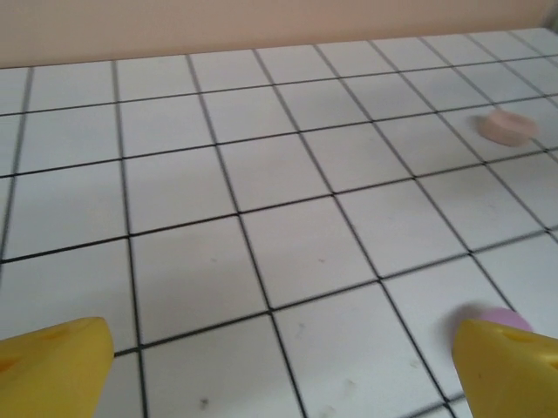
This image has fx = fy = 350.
depth from camera for the spot at (x=107, y=189)

0.333 m.

depth from camera for the spot at (x=362, y=54)

0.540 m.

depth from camera for the spot at (x=309, y=18)

0.525 m.

depth from camera for the spot at (x=213, y=387)

0.236 m.

